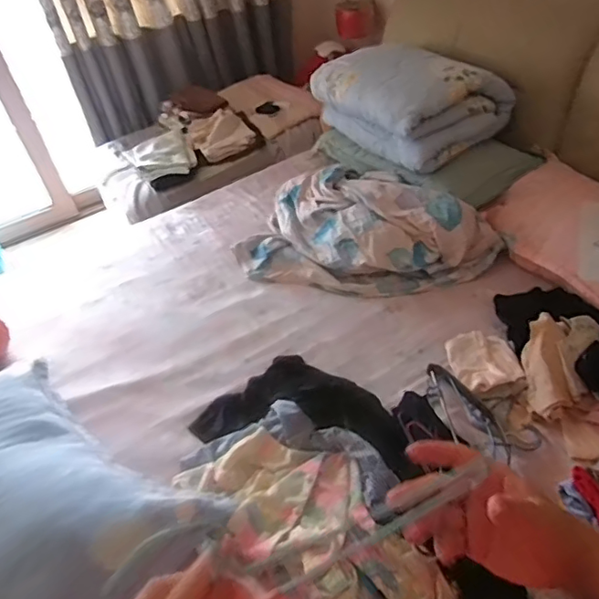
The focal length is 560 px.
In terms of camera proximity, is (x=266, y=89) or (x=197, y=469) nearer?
(x=197, y=469)

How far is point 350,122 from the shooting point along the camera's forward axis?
6.167 feet

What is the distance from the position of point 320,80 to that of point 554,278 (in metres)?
1.036

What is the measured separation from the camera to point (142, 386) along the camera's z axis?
4.846 feet

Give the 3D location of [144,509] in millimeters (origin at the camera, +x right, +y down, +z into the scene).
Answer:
(-267, 366, 1082)

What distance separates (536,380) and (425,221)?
0.536 metres

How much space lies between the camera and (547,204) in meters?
1.512

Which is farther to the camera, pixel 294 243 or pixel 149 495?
pixel 294 243

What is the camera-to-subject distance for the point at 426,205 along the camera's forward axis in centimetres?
159.2

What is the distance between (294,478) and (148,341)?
0.654 meters

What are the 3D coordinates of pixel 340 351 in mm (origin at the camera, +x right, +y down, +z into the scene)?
(107, 126, 1436)

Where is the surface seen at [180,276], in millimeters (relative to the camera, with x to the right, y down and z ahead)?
(-360, -79, 1780)

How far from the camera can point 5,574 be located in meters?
1.014

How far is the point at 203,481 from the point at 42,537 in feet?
0.955

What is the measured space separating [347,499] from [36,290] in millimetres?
1377

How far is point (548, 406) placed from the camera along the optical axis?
1.202 m

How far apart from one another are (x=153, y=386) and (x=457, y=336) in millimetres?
766

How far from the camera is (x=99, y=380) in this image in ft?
4.919

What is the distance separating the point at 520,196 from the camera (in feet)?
5.197

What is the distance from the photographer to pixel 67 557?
3.356 ft

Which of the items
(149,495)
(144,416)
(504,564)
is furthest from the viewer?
(144,416)

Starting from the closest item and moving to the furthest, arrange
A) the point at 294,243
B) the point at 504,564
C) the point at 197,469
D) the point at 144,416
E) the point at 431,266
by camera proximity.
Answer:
1. the point at 504,564
2. the point at 197,469
3. the point at 144,416
4. the point at 431,266
5. the point at 294,243
